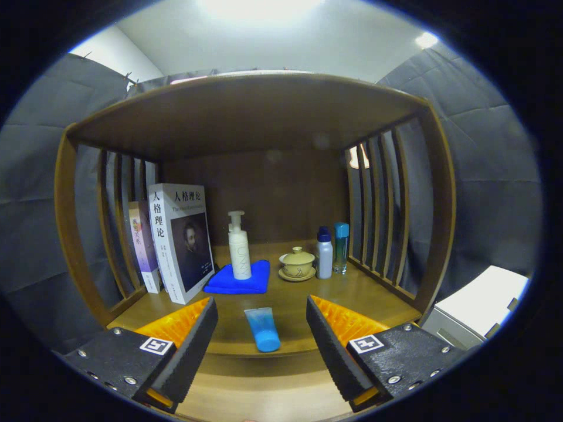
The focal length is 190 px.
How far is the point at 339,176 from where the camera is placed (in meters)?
0.533

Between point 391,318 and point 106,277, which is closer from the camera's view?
point 391,318

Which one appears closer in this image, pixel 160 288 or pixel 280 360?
pixel 280 360

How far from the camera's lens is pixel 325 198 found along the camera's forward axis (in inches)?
21.12

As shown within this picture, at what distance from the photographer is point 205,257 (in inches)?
16.50

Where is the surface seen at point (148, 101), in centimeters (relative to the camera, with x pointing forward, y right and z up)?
(15.6, -15.7, 16.0)

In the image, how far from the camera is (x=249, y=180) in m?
0.509

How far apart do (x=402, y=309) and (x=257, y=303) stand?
0.274 meters

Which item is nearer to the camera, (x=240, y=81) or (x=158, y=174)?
(x=240, y=81)

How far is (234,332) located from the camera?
23.2 cm

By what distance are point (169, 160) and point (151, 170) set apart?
64 millimetres

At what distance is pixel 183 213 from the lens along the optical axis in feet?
1.140

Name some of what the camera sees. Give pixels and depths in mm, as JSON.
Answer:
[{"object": "blue cloth", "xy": [251, 286], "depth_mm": 370}, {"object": "lidded cup", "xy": [298, 262], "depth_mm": 402}, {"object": "cabinet", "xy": [254, 111], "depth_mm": 254}, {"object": "white pump bottle", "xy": [238, 249], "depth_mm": 412}, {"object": "blue tube", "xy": [262, 329], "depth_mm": 214}, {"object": "countertop", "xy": [290, 305], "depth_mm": 320}]

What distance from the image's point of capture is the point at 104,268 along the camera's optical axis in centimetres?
55.1

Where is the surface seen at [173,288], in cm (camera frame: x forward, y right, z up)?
(29.4, -20.1, -16.9)

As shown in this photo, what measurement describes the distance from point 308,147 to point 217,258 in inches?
17.13

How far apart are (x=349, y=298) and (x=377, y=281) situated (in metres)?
0.094

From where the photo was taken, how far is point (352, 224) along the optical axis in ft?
1.664
